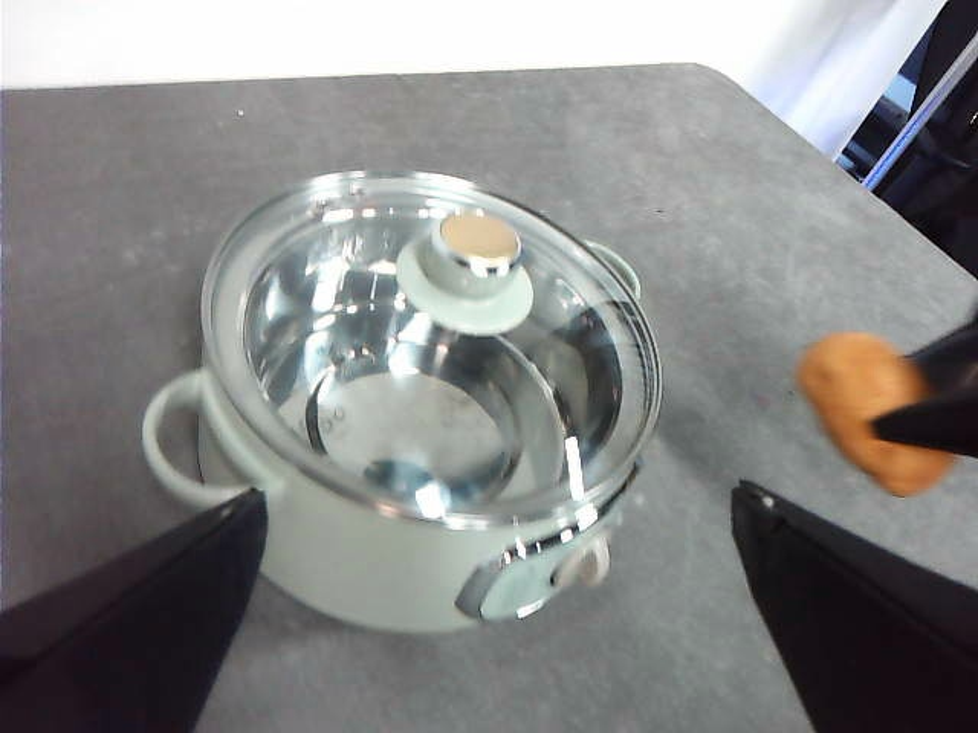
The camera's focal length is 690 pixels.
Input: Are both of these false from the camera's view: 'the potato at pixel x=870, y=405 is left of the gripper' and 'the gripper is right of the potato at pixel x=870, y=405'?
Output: Yes
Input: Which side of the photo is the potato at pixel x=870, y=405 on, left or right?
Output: Right
